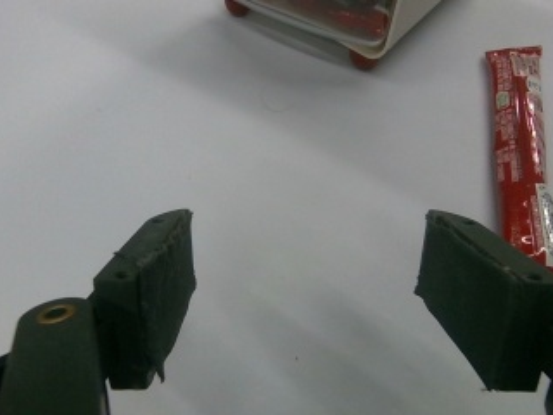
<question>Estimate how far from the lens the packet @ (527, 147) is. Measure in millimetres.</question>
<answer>The depth is 155 mm.</answer>
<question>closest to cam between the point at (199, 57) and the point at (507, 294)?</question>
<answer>The closer one is the point at (507, 294).</answer>
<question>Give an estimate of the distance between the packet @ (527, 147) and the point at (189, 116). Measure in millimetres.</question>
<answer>My estimate is 152 mm.</answer>
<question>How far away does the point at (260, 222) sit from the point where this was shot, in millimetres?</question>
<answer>Maybe 150 mm.</answer>
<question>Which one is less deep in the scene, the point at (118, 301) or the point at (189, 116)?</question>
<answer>The point at (118, 301) is closer to the camera.</answer>
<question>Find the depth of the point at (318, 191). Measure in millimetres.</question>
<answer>Close to 159 mm.</answer>
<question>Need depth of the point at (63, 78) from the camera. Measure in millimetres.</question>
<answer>I'd estimate 203 mm.</answer>
